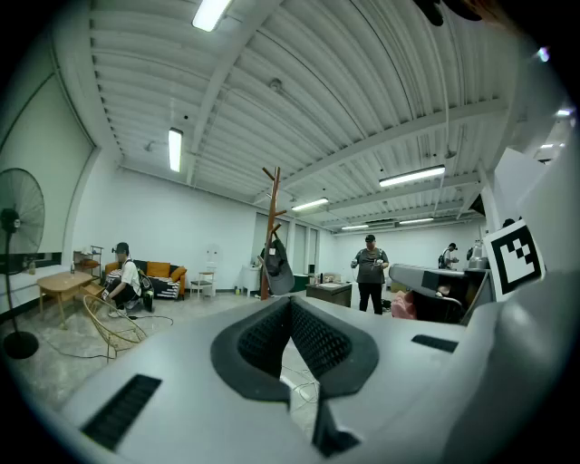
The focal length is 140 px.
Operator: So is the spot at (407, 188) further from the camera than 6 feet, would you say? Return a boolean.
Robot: true
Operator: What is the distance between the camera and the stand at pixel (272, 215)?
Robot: 3.1 feet
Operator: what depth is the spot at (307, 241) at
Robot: 24.8 feet
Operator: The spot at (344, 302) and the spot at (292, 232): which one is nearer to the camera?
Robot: the spot at (344, 302)
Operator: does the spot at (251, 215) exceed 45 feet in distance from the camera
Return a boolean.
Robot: false
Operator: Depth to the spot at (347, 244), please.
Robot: 23.4 feet
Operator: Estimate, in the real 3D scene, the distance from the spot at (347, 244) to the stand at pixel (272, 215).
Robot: 23.1 feet
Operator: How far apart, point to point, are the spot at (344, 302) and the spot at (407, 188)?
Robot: 13.0 feet
